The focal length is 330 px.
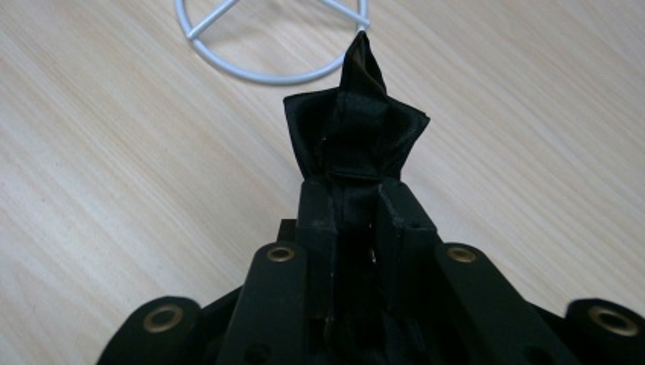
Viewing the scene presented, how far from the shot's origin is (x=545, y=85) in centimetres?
25.7

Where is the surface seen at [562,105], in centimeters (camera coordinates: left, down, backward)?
(-18.7, -5.9, -25.5)

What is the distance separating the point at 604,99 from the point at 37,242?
40.3 centimetres

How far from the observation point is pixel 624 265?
22.9 cm

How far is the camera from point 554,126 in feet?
0.82

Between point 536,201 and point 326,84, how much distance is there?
0.17m

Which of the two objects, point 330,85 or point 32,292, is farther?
point 330,85

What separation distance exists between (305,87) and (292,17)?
0.06m

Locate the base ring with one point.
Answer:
(259,72)

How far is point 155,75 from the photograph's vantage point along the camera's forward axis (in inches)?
8.39

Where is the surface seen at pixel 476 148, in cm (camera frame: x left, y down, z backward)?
(-11.0, -2.4, -23.5)

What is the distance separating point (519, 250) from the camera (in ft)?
0.72

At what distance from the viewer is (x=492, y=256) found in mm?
217

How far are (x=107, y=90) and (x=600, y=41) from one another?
38.1cm

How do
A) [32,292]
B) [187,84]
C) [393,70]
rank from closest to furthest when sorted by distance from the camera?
[32,292] → [187,84] → [393,70]

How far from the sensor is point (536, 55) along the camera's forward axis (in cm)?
26.3

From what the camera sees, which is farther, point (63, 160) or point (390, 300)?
point (63, 160)

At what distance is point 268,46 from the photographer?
0.755 feet
